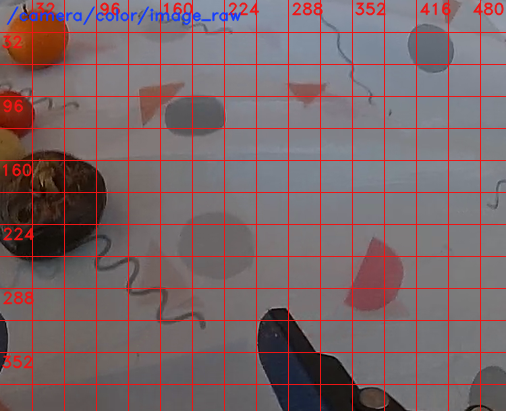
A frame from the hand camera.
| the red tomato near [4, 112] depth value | 170 millimetres. |
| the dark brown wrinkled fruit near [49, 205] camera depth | 139 millimetres. |
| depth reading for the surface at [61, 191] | 143 millimetres. |
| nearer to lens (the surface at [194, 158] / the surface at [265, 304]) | The surface at [265, 304]. |
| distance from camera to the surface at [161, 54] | 238 millimetres. |
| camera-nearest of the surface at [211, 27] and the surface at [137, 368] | The surface at [137, 368]. |
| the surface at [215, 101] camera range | 217 millimetres. |
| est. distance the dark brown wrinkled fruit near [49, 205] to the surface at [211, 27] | 179 millimetres. |
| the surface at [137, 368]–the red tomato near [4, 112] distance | 136 millimetres. |
